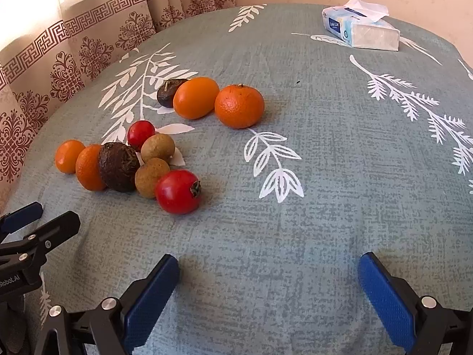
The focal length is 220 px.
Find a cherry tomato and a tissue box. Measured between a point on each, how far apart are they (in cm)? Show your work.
Cherry tomato: pixel (177, 190), depth ~ 12.1 cm
Tissue box: pixel (347, 23), depth ~ 23.9 cm
Gap in the image plane ~ 30.3 cm
Depth gap = 23.9 - 12.1 = 11.8 cm
Distance = sqrt(gap in the image plane**2 + depth gap**2) = sqrt(30.3**2 + 11.8**2) = 32.5 cm
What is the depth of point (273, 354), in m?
0.084
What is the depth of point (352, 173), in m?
0.140
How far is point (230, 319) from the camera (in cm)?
9.5
